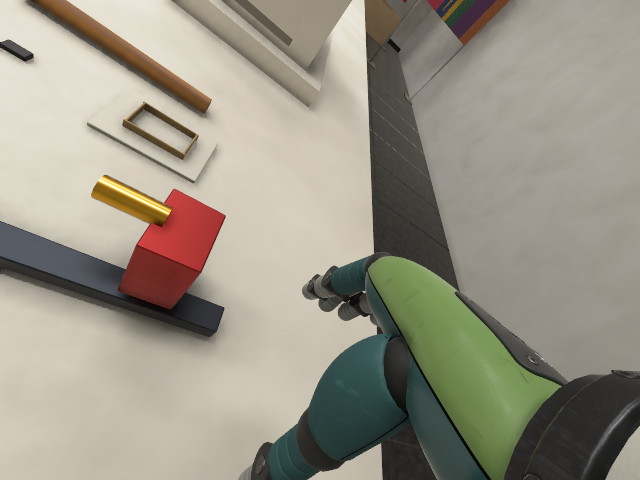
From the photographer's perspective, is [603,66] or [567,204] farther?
[603,66]

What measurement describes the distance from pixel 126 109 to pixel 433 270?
2547 mm

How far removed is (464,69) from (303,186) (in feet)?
16.29

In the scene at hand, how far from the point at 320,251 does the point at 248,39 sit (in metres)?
0.60

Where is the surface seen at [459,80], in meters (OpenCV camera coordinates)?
(2.085, -2.384, 4.358)

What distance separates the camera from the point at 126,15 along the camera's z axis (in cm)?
59.1

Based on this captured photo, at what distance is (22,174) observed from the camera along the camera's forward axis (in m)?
0.34

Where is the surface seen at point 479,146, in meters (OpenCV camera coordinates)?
(1.844, -1.081, 3.371)

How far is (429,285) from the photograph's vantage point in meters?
0.11

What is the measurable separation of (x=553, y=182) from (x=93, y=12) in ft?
10.05

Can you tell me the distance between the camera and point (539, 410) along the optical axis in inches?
2.33

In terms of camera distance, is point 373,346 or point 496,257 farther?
point 496,257

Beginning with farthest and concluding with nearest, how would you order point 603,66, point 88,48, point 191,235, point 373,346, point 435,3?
1. point 435,3
2. point 603,66
3. point 88,48
4. point 191,235
5. point 373,346

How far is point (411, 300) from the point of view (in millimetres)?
101

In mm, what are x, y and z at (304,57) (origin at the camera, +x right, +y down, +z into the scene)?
(-44, -519, 828)

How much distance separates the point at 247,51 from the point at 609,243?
248.6 centimetres

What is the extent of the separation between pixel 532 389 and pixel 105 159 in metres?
0.52

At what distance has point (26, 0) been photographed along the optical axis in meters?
0.46

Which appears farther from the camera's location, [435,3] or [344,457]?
[435,3]

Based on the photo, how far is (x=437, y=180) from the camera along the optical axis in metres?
3.70

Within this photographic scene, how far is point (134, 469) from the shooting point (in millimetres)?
278

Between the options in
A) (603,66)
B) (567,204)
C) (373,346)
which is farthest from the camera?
(603,66)

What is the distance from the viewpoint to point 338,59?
1.31 m
